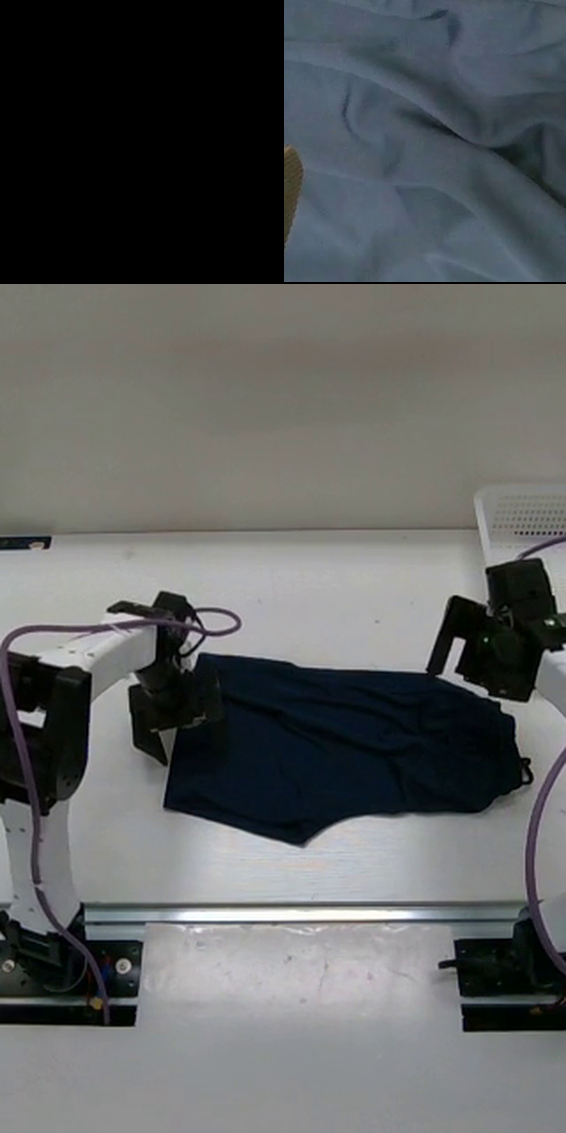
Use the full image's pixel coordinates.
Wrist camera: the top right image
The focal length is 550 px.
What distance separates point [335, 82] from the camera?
28.9 cm
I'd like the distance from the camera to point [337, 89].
29.1 cm
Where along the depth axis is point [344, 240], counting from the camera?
33.5 cm
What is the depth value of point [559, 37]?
20.8 cm
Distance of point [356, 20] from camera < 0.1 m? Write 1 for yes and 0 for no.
0
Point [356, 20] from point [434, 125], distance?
6.3 cm
